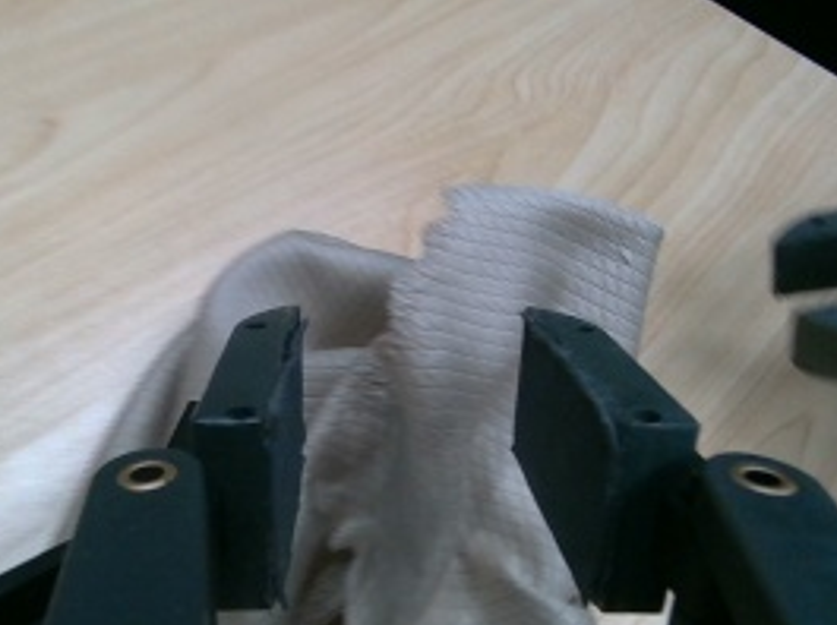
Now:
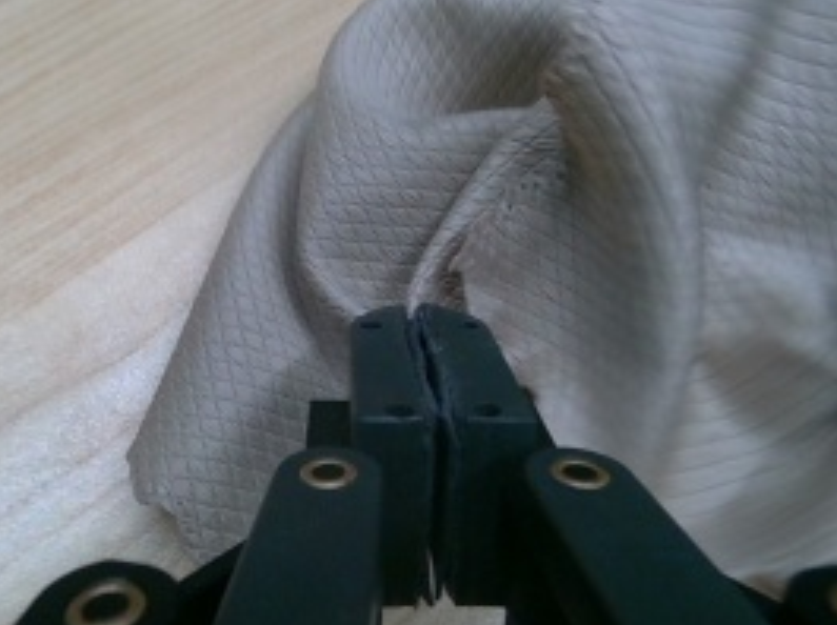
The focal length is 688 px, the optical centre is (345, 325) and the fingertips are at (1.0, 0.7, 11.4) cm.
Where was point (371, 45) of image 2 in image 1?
[243, 292]
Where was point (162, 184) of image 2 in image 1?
[63, 392]
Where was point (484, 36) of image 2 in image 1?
[336, 289]
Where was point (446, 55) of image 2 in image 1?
[306, 300]
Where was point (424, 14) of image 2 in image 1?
[289, 268]
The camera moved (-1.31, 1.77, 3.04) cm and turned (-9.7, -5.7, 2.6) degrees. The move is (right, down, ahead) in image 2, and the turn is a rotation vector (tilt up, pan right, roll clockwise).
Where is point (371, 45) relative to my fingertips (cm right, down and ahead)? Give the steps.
Match in image 1: (243, 292)
Lens distortion: small
Without the rotation = (243, 292) rotated by (9.7, 5.7, -2.6) degrees = (307, 177)
Parallax in y = 177 - 45 = 132 px
Pixels from centre = 177 - 325 = -148 px
Depth = (focal length * move down - pixels from centre * move ahead) / parallax = (688 * 1.77 - (-148) * 3.04) / 132 = (1217.76 - (-449.92)) / 132 = 1667.68 / 132 = 12.6 cm
Right of the camera = (x - centre x) * depth / focal length = (371 - 345) * 12.6 / 688 = 0.5 cm
Down from the camera = (y - centre y) * depth / focal length = (45 - 325) * 12.6 / 688 = -5.1 cm
From the fingertips = (right, down, depth) - fingertips = (0.5, -5.1, 12.6) - (1.0, 0.7, 11.4) = (-0.5, -5.8, 1.2) cm
Would closing now pinch that exact spot? no
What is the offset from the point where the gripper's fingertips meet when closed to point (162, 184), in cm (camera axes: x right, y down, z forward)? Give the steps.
Match in image 1: (63, 392)
Lens distortion: small
Without the rotation = (63, 392) rotated by (9.7, 5.7, -2.6) degrees = (142, 286)
Parallax in y = 286 - 184 = 102 px
Pixels from centre = 286 - 325 = -39 px
Depth = (focal length * move down - pixels from centre * move ahead) / parallax = (688 * 1.77 - (-39) * 3.04) / 102 = (1217.76 - (-118.56)) / 102 = 1336.32 / 102 = 13.1 cm
Right of the camera = (x - centre x) * depth / focal length = (162 - 345) * 13.1 / 688 = -3.5 cm
Down from the camera = (y - centre y) * depth / focal length = (184 - 325) * 13.1 / 688 = -2.7 cm
From the fingertips = (right, down, depth) - fingertips = (-3.5, -2.7, 13.1) - (1.0, 0.7, 11.4) = (-4.5, -3.4, 1.7) cm
Would closing now pinch that exact spot? no
